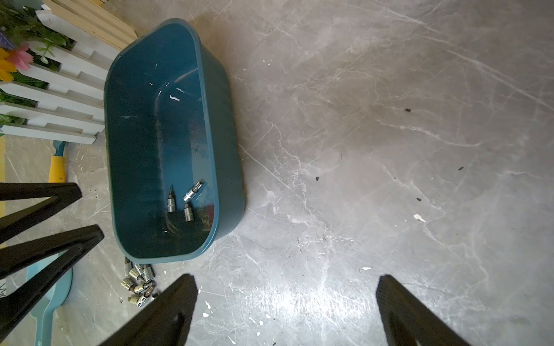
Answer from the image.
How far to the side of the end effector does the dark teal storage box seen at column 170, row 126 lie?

left: 17.4 cm

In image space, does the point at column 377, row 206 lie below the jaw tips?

no

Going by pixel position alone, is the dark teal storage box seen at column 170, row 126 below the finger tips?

no

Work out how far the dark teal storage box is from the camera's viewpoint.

30.0 cm

